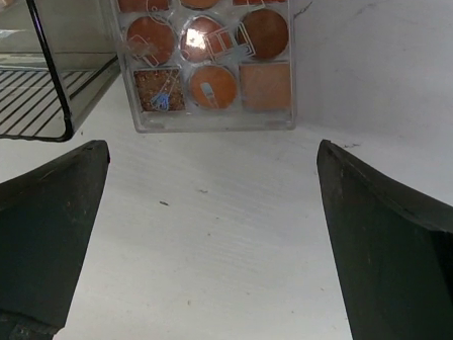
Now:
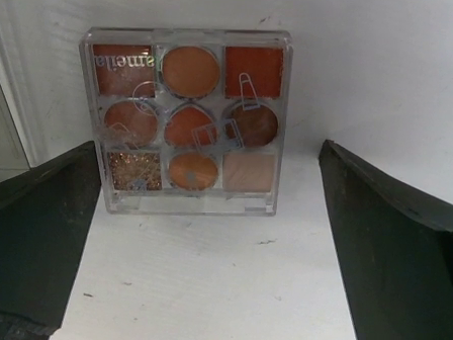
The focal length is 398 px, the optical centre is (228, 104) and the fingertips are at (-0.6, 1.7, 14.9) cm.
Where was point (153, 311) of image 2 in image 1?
[227, 225]
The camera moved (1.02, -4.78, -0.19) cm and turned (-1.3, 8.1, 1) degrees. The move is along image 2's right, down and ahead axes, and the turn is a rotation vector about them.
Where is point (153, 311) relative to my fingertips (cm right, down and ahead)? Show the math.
Match in image 1: (227, 225)
Lens distortion: small
Corrected for the turn = (227, 225) rotated by (1.3, -8.1, -1) degrees = (173, 217)
Disparity in y = 217 − 311 = -94 px
Pixels from centre = 217 − 104 = 113 px
Depth = (focal length × move down − pixels from centre × move ahead) ÷ disparity = (398 × (-4.78) − 113 × (-0.19)) ÷ (-94) = (-1902.44 − (-21.47)) ÷ (-94) = -1880.97 ÷ (-94) = 20.0 cm
Right of the camera = (x − centre x) × depth ÷ focal length = (153 − 228) × 20.0 ÷ 398 = -3.8 cm
Down from the camera = (y − centre y) × depth ÷ focal length = (311 − 104) × 20.0 ÷ 398 = 10.4 cm
Offset = (right, down, depth) − fingertips = (-3.8, 10.4, 20.0) − (-0.6, 1.7, 14.9) = (-3.2, 8.7, 5.1) cm
Between the fingers? no
